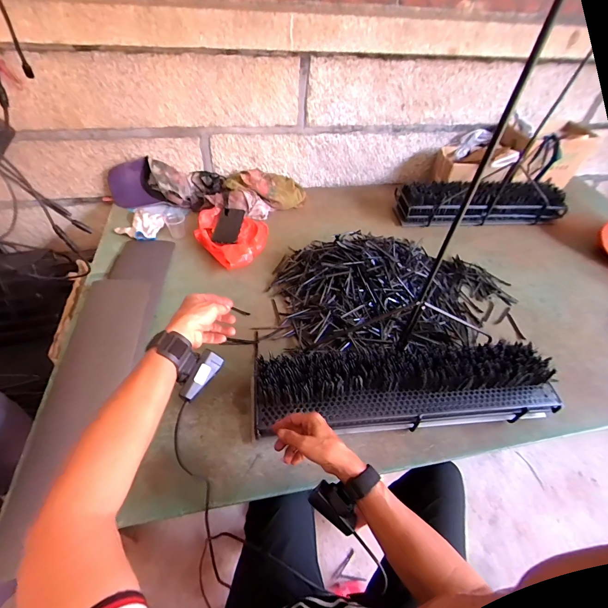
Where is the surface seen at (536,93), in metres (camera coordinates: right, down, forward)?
(0.750, -0.678, 1.052)

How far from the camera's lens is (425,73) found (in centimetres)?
102.5

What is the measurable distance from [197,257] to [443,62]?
37.78 inches

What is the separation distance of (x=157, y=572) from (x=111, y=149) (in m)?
1.284

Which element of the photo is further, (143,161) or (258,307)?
(143,161)

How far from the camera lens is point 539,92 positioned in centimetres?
104.1

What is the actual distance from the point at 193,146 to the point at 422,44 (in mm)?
760

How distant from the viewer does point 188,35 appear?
33.56 inches

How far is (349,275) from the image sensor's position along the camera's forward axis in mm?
849

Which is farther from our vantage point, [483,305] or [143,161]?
[143,161]

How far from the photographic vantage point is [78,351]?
28.46 inches

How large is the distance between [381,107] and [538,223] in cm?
71.1

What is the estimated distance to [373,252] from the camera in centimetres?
87.3

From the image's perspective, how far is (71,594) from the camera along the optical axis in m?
0.225

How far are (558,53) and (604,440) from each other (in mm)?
1278

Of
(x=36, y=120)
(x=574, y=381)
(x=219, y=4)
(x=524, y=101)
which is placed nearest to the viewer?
(x=574, y=381)

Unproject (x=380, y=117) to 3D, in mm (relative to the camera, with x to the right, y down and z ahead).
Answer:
(260, -637, 1116)

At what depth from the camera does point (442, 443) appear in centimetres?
64.2

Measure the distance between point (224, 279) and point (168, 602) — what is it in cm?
85.4

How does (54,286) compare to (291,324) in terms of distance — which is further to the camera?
(54,286)

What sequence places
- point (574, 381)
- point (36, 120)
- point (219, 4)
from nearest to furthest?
point (574, 381), point (219, 4), point (36, 120)

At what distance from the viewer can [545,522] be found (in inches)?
41.67

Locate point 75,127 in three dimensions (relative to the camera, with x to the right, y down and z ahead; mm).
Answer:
(-716, -553, 1021)
